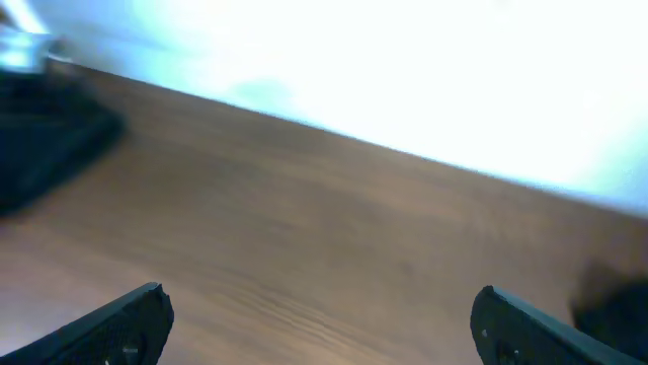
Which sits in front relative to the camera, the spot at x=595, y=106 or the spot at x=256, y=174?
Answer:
Should be the spot at x=595, y=106.
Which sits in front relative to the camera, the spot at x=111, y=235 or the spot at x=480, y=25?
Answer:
Should be the spot at x=480, y=25.
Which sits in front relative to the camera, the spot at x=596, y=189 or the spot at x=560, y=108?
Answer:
Should be the spot at x=560, y=108.
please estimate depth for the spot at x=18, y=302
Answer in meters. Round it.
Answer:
0.54 metres from the camera.
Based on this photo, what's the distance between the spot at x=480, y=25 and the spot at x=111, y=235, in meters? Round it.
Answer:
My estimate is 0.71 metres.
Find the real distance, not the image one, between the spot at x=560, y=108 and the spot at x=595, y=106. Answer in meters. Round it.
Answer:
Close to 0.04 metres.
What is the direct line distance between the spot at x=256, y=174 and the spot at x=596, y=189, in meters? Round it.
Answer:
Approximately 0.66 metres.
